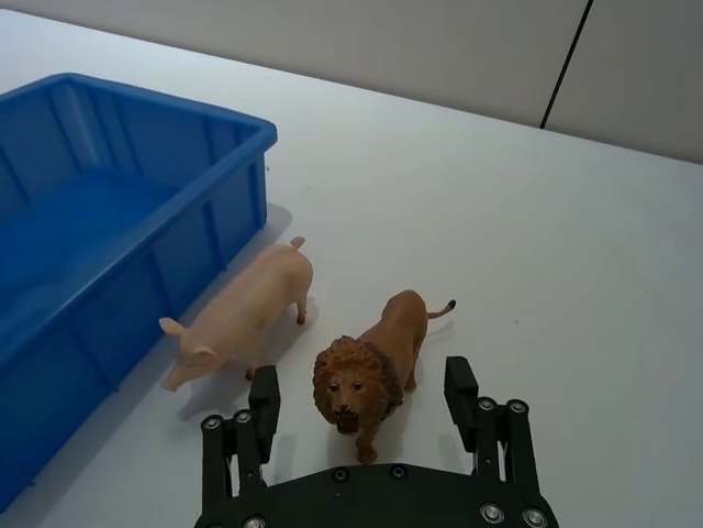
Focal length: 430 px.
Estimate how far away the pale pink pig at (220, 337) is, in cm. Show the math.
True size ≈ 8.4 cm
Edge pixels: (169, 372), (313, 276)
Apparent size = √((313 − 169)² + (372 − 276)²) = 173 px
Distance from the camera = focal length × true size ÷ apparent size = 430 × 8.4 ÷ 173 = 20.9 cm
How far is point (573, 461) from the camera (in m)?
0.21
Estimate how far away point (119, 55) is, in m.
0.53
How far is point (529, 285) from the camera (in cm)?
29.1
